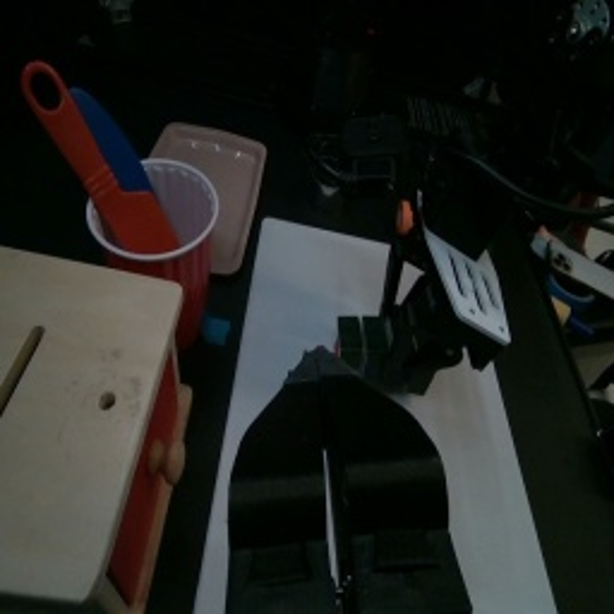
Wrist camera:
- more remote of the surface at column 161, row 327 and the surface at column 226, row 336: the surface at column 226, row 336
- the surface at column 82, row 212 camera range: 44 cm
- the surface at column 452, row 109-the surface at column 37, row 166 closer to camera: the surface at column 37, row 166
